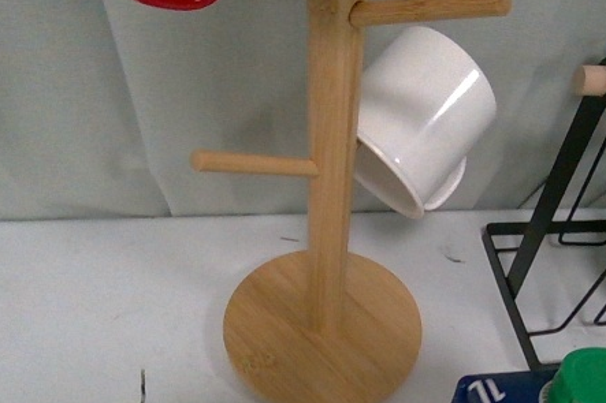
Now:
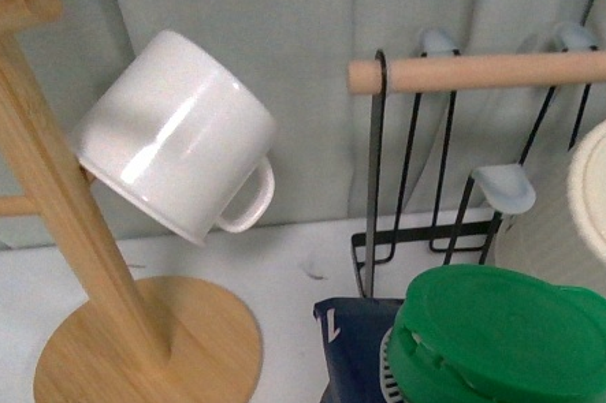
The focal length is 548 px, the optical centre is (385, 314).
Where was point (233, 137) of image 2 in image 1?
[469, 123]
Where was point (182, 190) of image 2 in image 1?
[429, 166]
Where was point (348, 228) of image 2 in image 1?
[478, 218]
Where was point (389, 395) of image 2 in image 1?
moved
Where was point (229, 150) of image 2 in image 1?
[464, 135]
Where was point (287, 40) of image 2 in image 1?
[497, 43]
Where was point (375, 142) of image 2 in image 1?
[579, 138]
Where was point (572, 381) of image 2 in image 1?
on the gripper
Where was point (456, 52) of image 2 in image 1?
out of view
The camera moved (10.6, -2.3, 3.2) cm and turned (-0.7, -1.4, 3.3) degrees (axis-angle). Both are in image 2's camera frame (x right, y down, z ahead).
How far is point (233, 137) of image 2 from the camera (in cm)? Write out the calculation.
In image 1: (469, 123)
Lens distortion: small
With the camera's turn undone = (469, 123) rotated by (0.7, 1.4, -3.3) degrees = (472, 110)
Disparity in x = 472 - 233 = 239 px
Pixels from centre = 472 - 385 = 87 px
Depth = (focal length × move right - pixels from centre × move ahead) / disparity = (548 × 10.6 - 87 × 3.2) / 239 = (5808.8 - 278.4) / 239 = 5530.4 / 239 = 23.1 cm
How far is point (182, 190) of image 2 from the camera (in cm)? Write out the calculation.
In image 1: (429, 166)
Lens distortion: small
With the camera's turn undone = (429, 166) rotated by (0.7, 1.4, -3.3) degrees = (434, 156)
Disparity in x = 434 - 182 = 252 px
Pixels from centre = 434 - 385 = 49 px
Depth = (focal length × move right - pixels from centre × move ahead) / disparity = (548 × 10.6 - 49 × 3.2) / 252 = (5808.8 - 156.8) / 252 = 5652 / 252 = 22.4 cm
